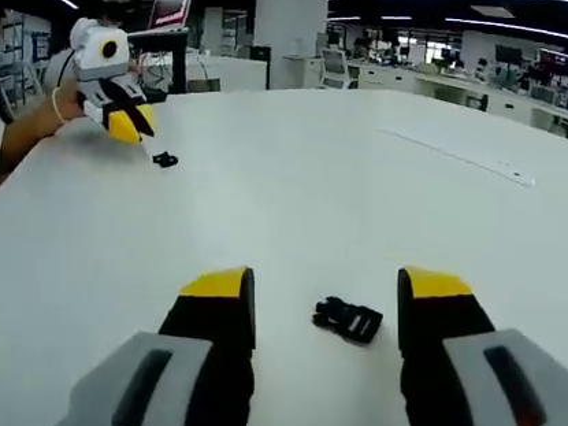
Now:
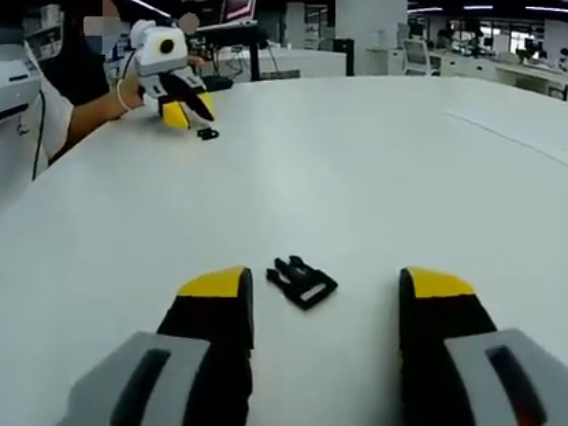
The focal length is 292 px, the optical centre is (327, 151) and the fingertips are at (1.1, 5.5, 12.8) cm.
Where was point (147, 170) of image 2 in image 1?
[98, 190]
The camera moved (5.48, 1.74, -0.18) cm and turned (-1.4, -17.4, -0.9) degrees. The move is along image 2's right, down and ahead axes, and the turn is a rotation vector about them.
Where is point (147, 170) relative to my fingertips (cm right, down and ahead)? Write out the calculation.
Same point in image 1: (98, 190)
Lens distortion: too large to triangulate
Estimated depth ≈ 25.0 cm
Right of the camera ≈ -18.0 cm
Down from the camera ≈ 1.9 cm
From the fingertips = (right, down, depth) − fingertips = (-18.0, 1.9, 25.0) − (1.1, 5.5, 12.8) = (-19.1, -3.6, 12.2) cm
Between the fingers? no
